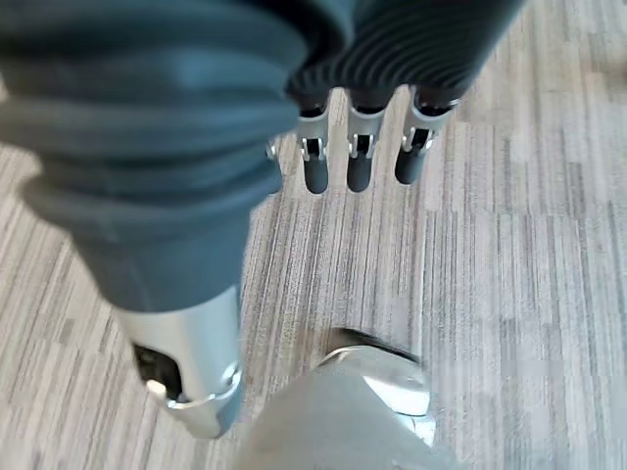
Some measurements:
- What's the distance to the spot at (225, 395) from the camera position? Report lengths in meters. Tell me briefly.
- Close to 0.074 m.
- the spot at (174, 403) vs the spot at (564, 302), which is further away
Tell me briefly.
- The spot at (564, 302) is the farther one.
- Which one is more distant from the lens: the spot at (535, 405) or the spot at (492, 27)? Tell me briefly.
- the spot at (535, 405)
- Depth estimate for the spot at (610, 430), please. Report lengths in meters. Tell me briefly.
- I'd say 0.476 m.
